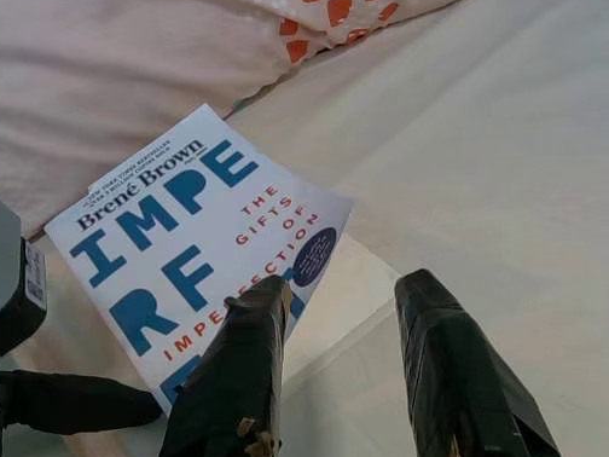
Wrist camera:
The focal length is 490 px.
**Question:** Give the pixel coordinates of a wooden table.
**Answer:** Can't see any wooden table

**Question:** Would point [349, 394] be more than 10 cm from the camera in this shot? Answer yes or no.
**Answer:** Yes

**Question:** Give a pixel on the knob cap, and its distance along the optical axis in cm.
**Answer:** Not found

